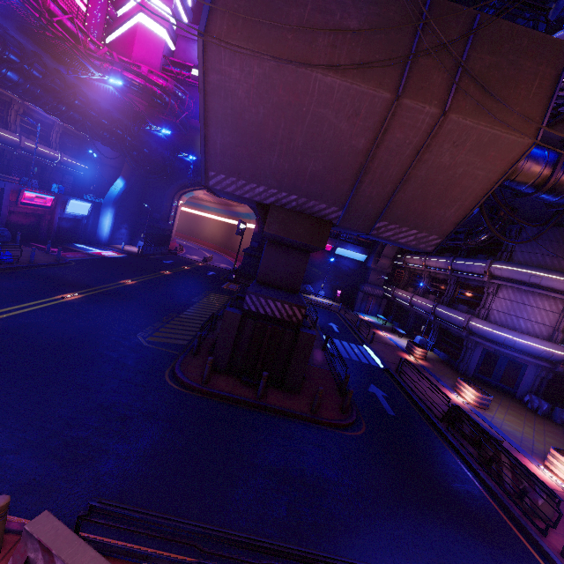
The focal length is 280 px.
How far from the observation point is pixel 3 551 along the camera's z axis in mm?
4543

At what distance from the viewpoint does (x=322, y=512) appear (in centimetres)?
711

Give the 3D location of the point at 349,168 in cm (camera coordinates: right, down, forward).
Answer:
(237, -398, 992)

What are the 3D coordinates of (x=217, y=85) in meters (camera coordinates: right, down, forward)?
(-2.00, -6.05, 8.70)

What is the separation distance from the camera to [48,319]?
502 inches

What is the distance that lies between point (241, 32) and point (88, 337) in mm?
12560

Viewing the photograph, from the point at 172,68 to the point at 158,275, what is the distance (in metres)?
30.2

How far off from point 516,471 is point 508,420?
329 inches

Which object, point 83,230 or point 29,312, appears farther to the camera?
point 83,230

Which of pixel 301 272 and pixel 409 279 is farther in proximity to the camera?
pixel 409 279

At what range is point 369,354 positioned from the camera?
2152 centimetres

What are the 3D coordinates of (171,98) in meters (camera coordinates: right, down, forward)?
(-12.42, -20.64, 31.67)

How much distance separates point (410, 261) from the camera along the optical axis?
116ft

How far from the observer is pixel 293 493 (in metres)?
7.42

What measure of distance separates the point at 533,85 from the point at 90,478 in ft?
50.1

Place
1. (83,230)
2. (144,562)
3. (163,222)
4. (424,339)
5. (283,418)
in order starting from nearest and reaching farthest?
(144,562) < (283,418) < (424,339) < (83,230) < (163,222)

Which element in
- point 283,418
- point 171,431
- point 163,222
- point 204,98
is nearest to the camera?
point 171,431

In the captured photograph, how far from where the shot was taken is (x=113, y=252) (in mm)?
32000

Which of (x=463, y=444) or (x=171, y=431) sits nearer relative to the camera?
(x=171, y=431)

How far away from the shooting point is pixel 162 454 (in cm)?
744

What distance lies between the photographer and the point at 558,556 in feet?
24.9

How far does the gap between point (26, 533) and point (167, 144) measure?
31.5m

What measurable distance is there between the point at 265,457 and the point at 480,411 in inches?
562
